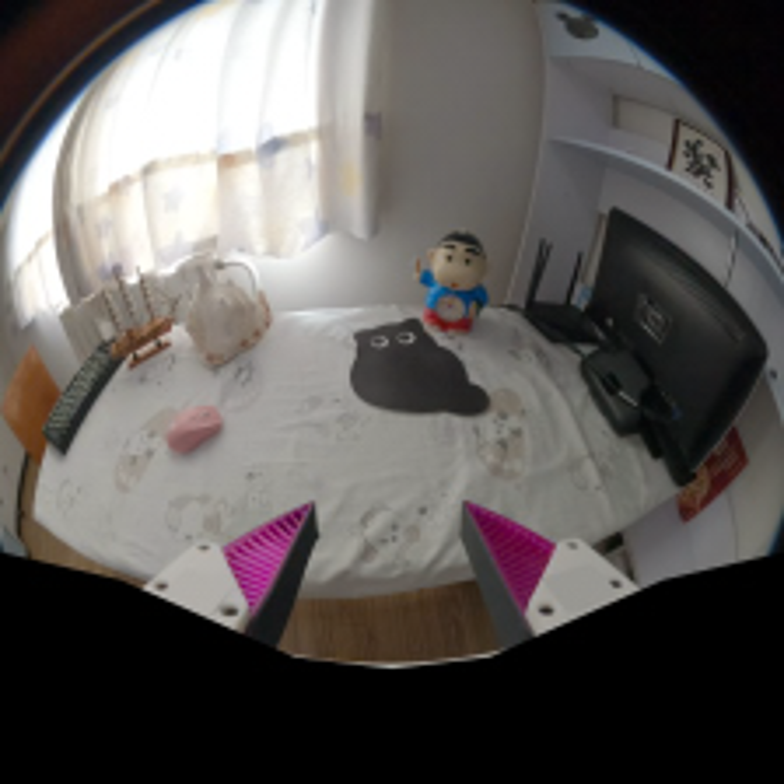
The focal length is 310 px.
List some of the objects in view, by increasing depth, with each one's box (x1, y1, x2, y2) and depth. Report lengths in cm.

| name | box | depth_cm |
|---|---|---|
| pink computer mouse | [168, 406, 224, 455] | 38.6 |
| black cat mouse pad | [350, 318, 490, 416] | 50.7 |
| cartoon boy figurine clock | [416, 231, 486, 332] | 51.6 |
| black wireless router | [522, 242, 602, 346] | 60.2 |

